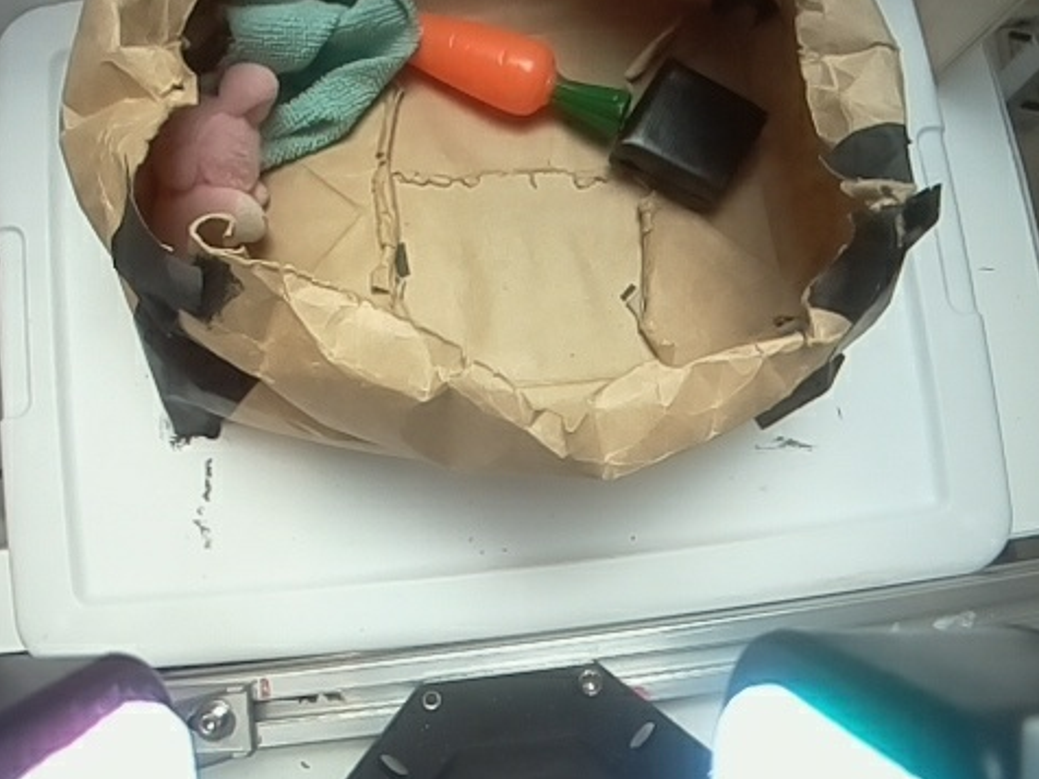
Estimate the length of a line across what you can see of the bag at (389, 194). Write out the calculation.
Real size ~ 23.4 cm
Endpoints: (79, 194), (935, 194)
Apparent size = 935 - 79 = 856 px
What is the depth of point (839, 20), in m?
0.195
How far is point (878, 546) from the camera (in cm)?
29.1
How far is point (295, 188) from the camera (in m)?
0.301
